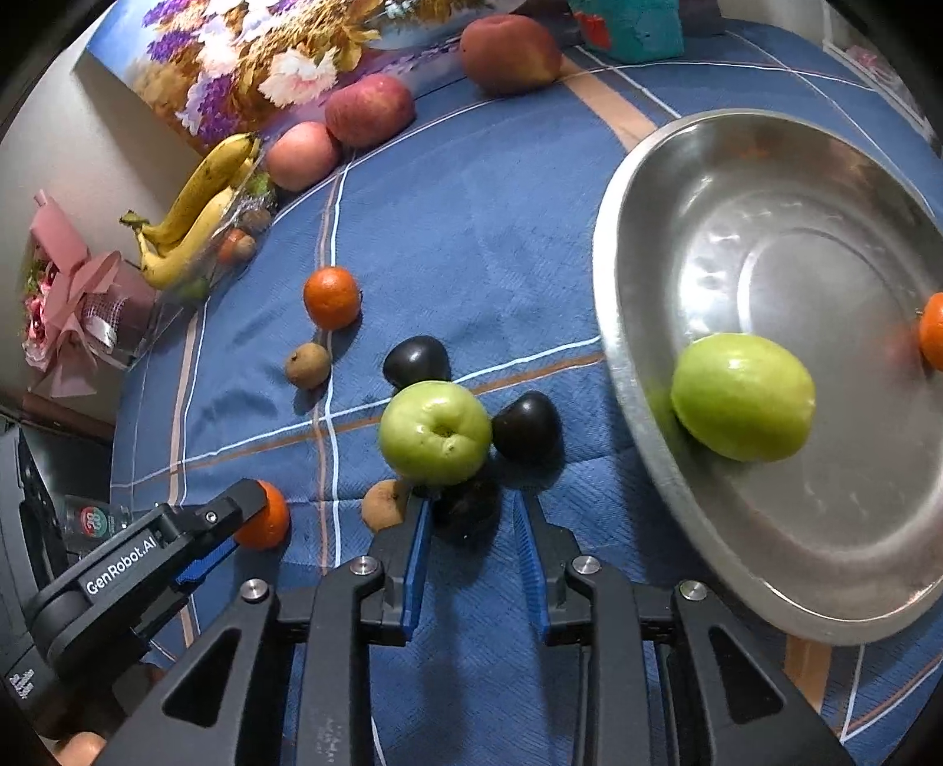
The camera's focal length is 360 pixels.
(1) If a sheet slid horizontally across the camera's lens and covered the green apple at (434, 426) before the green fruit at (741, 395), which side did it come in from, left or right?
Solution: left
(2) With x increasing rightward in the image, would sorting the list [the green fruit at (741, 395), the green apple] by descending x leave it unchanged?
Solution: yes
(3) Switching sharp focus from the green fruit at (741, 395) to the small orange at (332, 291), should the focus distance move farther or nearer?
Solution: farther
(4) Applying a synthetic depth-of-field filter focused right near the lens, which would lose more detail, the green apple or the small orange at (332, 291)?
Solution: the small orange
